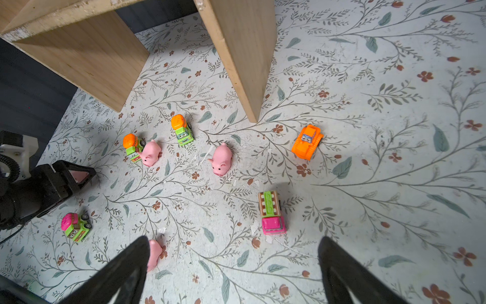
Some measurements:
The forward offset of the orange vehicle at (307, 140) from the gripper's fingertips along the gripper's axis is 149 millimeters.
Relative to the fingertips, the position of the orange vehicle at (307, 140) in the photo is higher.
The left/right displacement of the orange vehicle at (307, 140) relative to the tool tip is 103 millimeters right.
